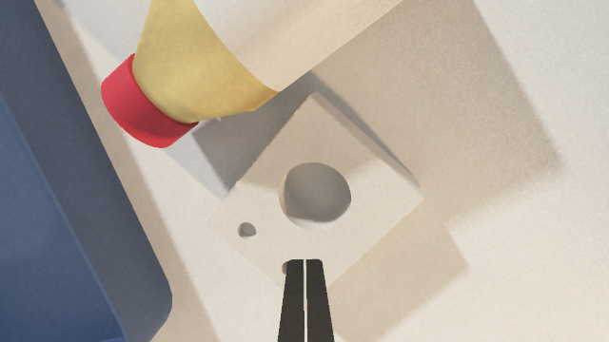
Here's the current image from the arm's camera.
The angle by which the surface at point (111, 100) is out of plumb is 72 deg.
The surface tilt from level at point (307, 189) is 0 deg.
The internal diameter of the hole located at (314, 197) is 26 mm.
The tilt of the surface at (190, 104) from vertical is 46 deg.
